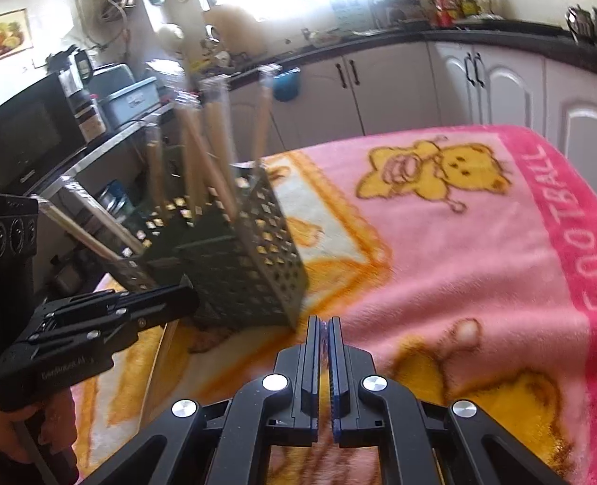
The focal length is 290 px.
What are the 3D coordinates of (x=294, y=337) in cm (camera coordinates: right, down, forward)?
(-0.4, 8.0, 23.7)

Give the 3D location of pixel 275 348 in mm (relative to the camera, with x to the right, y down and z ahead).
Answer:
(-20, 89, 233)

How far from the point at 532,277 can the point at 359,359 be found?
0.20 meters

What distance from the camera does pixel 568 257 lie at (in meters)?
0.18

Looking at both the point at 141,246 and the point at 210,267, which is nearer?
the point at 210,267

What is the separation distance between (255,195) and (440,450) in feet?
0.61

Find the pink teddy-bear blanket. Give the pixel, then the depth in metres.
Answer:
(468,251), 0.236 metres

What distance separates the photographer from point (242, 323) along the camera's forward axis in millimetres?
260

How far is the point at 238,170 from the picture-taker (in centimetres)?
22.9

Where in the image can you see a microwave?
(18, 142)

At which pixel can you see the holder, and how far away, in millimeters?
(240, 255), 196 millimeters

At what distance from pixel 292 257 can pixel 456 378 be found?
169mm

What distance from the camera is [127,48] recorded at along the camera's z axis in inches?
47.89

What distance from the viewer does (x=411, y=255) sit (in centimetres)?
26.1

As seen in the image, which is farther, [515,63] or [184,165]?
[515,63]

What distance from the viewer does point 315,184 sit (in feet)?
1.42

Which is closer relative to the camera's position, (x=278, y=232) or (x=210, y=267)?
(x=210, y=267)

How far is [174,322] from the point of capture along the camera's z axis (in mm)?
304

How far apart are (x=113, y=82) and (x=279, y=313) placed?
154.4cm

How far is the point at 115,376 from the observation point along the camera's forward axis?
0.881 ft
